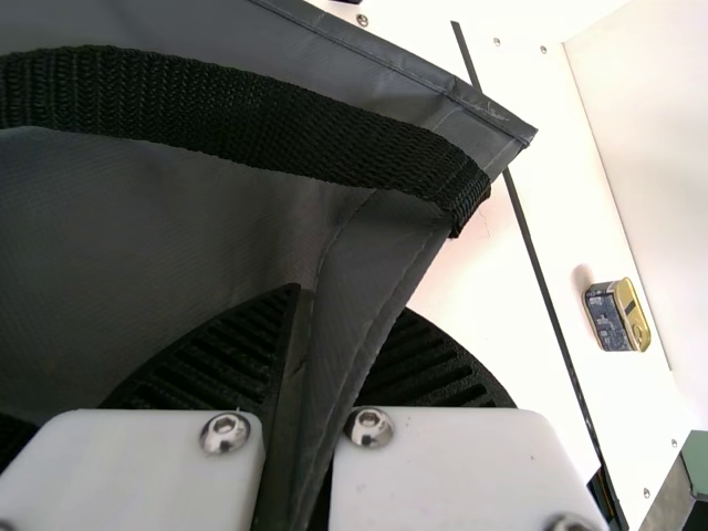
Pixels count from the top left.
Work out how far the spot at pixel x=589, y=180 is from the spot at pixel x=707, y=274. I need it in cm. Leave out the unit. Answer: 22.5
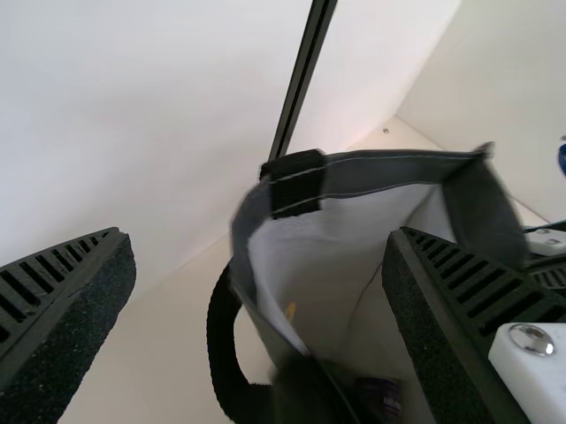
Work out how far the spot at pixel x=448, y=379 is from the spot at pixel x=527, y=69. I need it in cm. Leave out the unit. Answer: 76.8
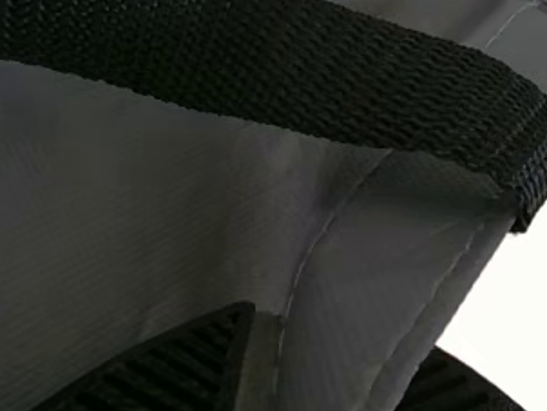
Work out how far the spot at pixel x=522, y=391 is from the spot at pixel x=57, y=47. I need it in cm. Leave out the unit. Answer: 36.1
